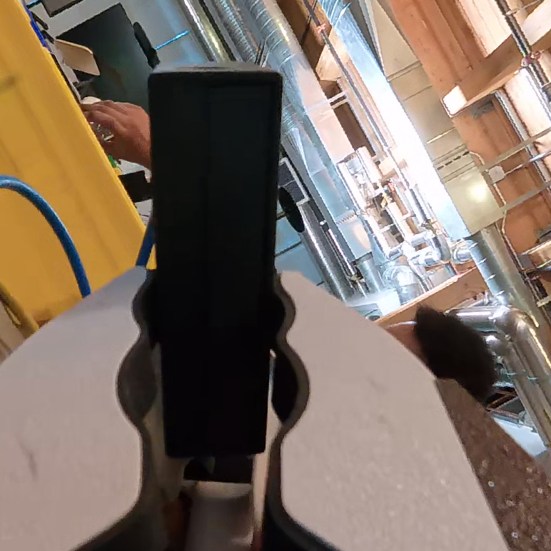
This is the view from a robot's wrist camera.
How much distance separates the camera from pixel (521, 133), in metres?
4.371
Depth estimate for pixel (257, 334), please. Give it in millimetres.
120
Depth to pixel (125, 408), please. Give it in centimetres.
8.3
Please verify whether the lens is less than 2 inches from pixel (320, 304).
No
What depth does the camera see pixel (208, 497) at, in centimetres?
21.4
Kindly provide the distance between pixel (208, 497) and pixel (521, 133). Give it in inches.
181.6
